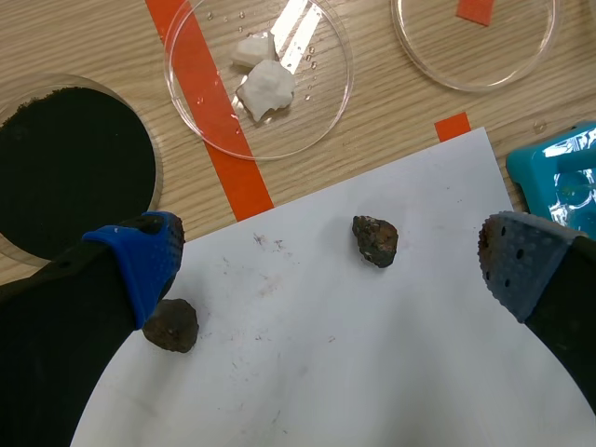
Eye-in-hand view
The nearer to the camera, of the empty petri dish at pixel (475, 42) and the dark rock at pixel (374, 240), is the dark rock.
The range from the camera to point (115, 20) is 18.1 centimetres.
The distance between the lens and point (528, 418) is 20.1 centimetres.
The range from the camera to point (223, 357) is 18.5 centimetres.
